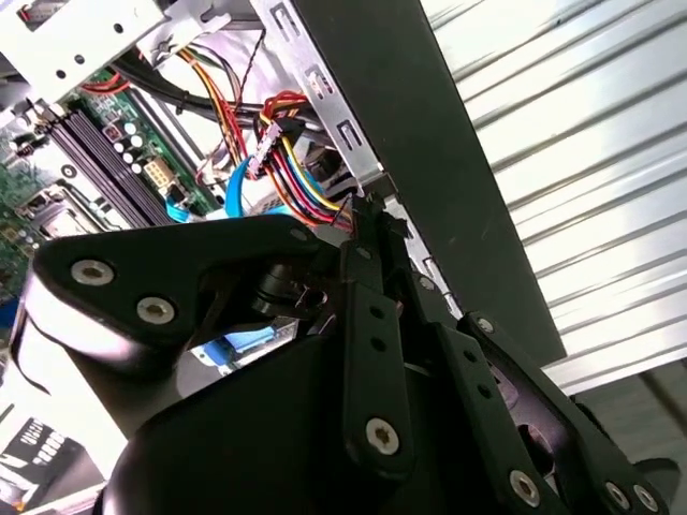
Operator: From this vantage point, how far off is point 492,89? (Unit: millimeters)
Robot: 315 mm
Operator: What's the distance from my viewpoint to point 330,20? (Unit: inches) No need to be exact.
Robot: 5 in
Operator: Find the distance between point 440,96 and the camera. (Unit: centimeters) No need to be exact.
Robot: 15 cm
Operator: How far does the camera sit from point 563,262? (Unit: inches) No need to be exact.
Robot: 15 in
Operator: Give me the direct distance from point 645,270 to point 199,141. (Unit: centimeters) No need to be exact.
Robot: 41 cm
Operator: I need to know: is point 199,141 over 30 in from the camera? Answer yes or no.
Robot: No
